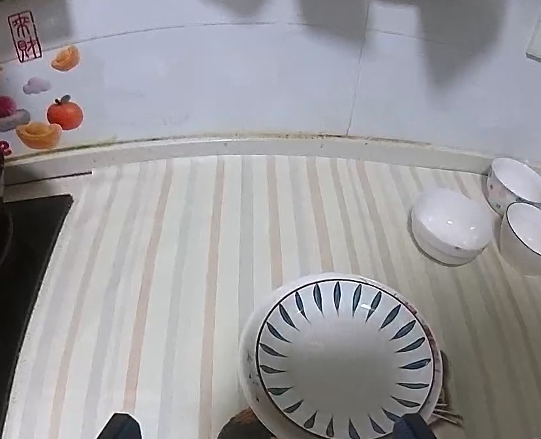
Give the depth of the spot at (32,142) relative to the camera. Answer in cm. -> Roughly 59.2 cm from the viewpoint.
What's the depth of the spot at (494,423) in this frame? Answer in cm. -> 35.3 cm, roughly.
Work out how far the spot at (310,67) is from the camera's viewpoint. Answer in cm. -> 54.9 cm.
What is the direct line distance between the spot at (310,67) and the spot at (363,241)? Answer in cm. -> Around 26.0 cm, point to point.
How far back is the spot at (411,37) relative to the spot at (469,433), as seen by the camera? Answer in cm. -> Depth difference is 16.2 cm.
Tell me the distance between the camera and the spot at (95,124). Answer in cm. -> Around 59.0 cm.
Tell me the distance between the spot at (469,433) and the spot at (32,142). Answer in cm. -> Looks like 75.9 cm.
